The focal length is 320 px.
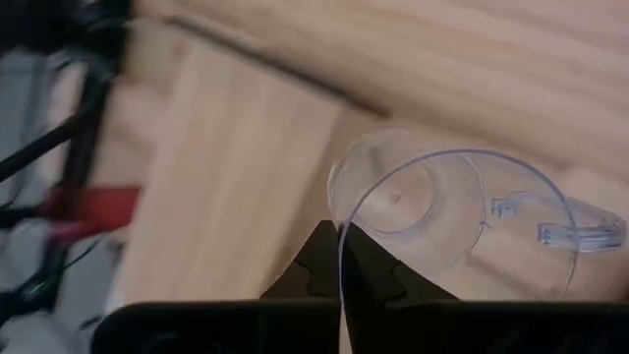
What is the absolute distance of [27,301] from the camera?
0.666 meters

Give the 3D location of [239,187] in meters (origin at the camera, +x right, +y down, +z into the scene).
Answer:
(-0.080, 0.009, 0.345)

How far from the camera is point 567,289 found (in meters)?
0.334

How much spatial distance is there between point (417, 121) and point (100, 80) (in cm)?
61.5

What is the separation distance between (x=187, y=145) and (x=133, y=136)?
0.328m

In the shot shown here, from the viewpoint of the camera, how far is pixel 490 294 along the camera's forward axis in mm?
357

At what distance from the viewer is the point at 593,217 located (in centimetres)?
32.3

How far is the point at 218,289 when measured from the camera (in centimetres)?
36.3

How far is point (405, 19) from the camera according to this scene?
402mm

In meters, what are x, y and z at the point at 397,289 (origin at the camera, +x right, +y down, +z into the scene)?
(0.017, 0.022, 0.063)

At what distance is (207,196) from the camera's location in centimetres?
36.6

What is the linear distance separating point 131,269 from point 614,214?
0.568 m

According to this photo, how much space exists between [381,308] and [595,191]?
1.246 feet

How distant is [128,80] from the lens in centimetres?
62.9

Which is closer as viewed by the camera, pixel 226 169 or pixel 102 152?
pixel 226 169

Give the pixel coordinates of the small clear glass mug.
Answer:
[443, 221]

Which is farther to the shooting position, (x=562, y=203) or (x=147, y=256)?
(x=147, y=256)

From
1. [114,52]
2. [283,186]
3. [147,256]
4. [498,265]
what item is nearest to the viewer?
[283,186]
